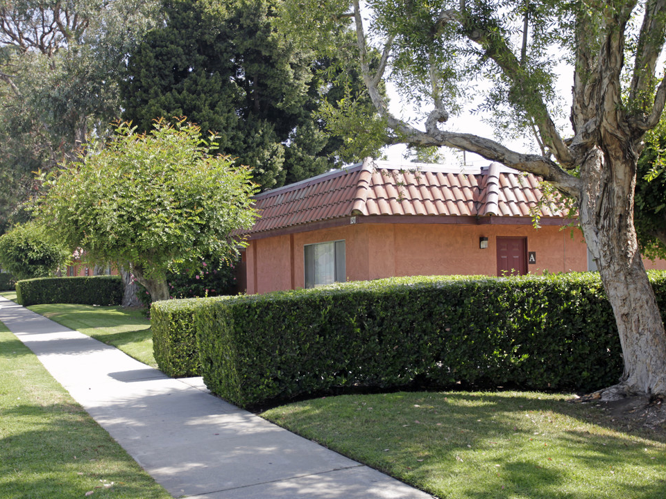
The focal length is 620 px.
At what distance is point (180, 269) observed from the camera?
17092mm

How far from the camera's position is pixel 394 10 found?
319 inches

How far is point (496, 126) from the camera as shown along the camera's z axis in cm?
882

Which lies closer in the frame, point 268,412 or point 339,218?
point 268,412

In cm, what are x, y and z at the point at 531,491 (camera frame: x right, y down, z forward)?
(145, 177, 448)

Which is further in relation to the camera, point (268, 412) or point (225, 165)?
point (225, 165)

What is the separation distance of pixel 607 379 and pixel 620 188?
2564 millimetres

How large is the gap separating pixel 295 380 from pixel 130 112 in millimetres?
18633

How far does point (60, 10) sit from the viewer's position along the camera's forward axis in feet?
100

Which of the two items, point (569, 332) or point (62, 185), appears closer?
point (569, 332)

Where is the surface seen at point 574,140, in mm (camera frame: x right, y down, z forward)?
(2976, -1348, 7545)

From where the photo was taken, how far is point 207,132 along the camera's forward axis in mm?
23135

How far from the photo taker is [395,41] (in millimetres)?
8406

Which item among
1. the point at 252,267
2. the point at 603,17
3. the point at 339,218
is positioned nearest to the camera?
the point at 603,17

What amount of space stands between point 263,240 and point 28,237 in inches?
931

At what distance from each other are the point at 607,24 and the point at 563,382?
14.8 ft

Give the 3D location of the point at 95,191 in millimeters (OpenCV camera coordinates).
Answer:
(-5251, -1280, 13738)

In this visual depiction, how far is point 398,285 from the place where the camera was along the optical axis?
8.34 meters

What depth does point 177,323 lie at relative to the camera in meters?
10.2

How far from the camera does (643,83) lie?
747 centimetres

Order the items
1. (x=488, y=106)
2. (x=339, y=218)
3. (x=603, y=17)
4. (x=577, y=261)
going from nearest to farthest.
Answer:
(x=603, y=17)
(x=488, y=106)
(x=339, y=218)
(x=577, y=261)

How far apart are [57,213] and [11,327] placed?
829 centimetres

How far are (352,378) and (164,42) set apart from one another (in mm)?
19688
